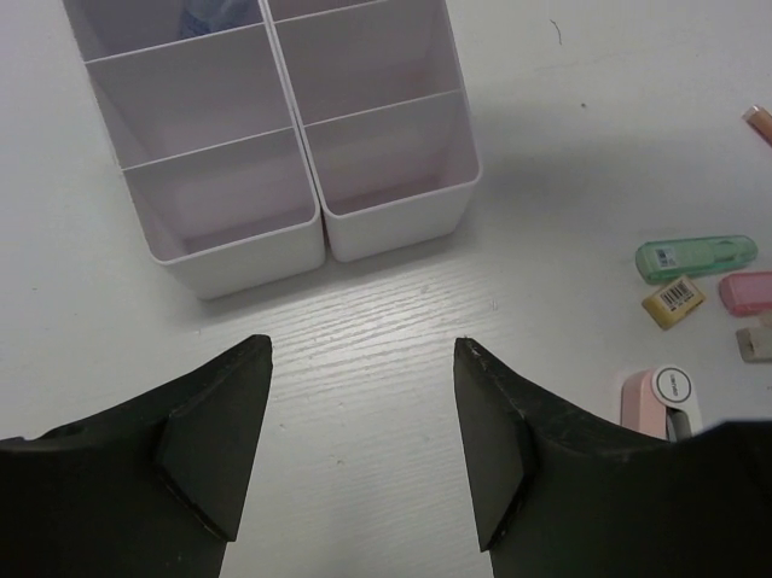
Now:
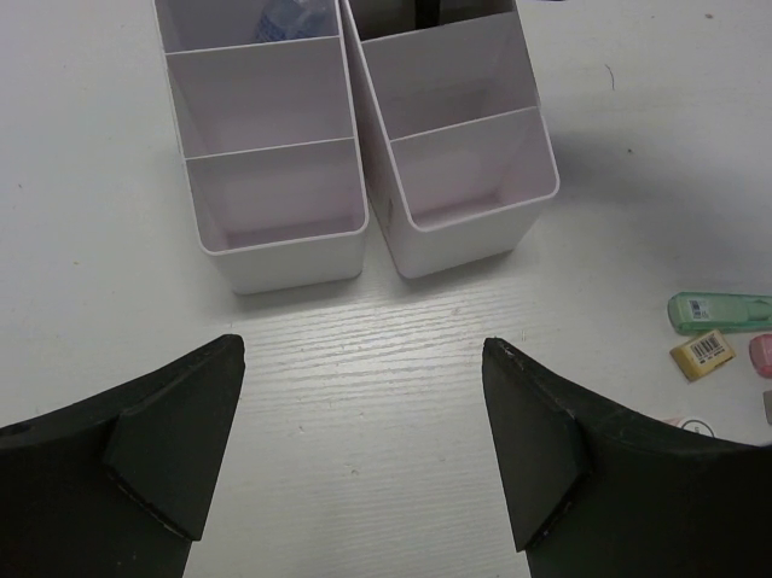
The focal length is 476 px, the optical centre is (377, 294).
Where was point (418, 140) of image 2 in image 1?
[360, 121]
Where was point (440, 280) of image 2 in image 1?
[405, 260]
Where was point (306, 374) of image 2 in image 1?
[281, 371]
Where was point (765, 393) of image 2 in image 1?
[738, 333]
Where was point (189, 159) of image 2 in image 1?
[126, 170]
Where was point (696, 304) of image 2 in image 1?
[662, 253]
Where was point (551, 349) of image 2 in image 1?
[523, 315]
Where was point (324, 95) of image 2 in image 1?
[260, 86]
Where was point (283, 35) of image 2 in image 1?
[207, 28]
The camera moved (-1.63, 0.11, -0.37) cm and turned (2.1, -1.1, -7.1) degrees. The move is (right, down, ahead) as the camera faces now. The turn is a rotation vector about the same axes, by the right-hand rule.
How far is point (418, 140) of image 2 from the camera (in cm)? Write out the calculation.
Same point in image 1: (360, 121)
Lens distortion: small
Corrected for the turn = (360, 121) rotated by (-2.1, 1.1, 7.1) degrees = (389, 140)
Disparity in x = 389 - 418 = -29 px
Pixels from centre = 389 - 377 = 12 px
Depth = (focal length · move right - pixels from centre · move ahead) / disparity = (476 · (-1.63) - 12 · (-0.37)) / (-29) = (-775.88 - (-4.44)) / (-29) = -771.44 / (-29) = 26.6 cm
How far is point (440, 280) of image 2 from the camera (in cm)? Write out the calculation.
Same point in image 1: (405, 260)
Lens distortion: small
Corrected for the turn = (405, 260) rotated by (-2.1, 1.1, 7.1) degrees = (417, 282)
Disparity in x = 417 - 440 = -23 px
Pixels from centre = 417 - 377 = 40 px
Depth = (focal length · move right - pixels from centre · move ahead) / disparity = (476 · (-1.63) - 40 · (-0.37)) / (-23) = (-775.88 - (-14.8)) / (-23) = -761.08 / (-23) = 33.1 cm
